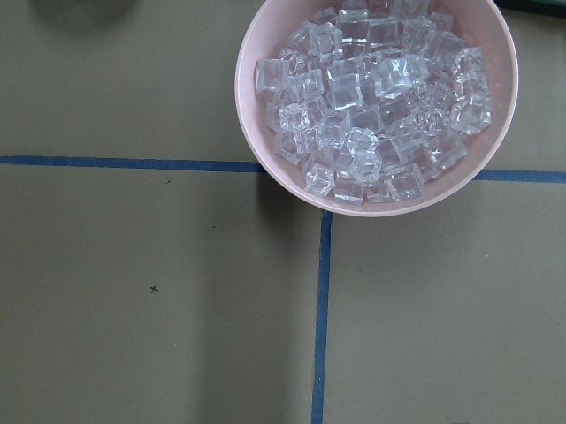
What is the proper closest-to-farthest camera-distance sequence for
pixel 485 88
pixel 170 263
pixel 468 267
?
1. pixel 485 88
2. pixel 468 267
3. pixel 170 263

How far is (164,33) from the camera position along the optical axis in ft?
1.390

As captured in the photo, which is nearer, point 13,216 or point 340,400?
point 340,400

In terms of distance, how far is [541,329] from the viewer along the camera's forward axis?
369 mm

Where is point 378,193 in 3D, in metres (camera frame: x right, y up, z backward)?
(0.078, 0.015, -0.341)

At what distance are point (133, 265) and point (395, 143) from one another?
277mm

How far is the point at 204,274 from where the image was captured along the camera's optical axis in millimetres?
404

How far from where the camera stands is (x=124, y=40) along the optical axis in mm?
428

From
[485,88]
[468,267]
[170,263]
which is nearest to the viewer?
[485,88]

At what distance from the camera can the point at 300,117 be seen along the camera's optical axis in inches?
13.55

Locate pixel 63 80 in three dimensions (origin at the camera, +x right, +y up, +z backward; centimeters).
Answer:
(-23.4, 13.8, -43.2)

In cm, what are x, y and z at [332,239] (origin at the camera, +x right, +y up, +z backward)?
(4.7, -2.8, -39.3)

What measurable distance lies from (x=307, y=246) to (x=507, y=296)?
0.188 meters

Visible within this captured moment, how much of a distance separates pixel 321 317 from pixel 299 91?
0.209 metres

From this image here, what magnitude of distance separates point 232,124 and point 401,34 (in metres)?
0.176

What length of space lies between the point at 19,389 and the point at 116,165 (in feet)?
0.821

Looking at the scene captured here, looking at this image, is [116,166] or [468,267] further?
[116,166]

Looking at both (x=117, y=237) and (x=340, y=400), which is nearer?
(x=340, y=400)

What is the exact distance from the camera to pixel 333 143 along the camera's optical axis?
338mm

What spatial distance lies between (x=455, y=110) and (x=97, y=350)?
0.401 metres

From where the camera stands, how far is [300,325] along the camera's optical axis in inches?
15.39

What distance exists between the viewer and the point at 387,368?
38.0cm

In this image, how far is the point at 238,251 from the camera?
1.318ft
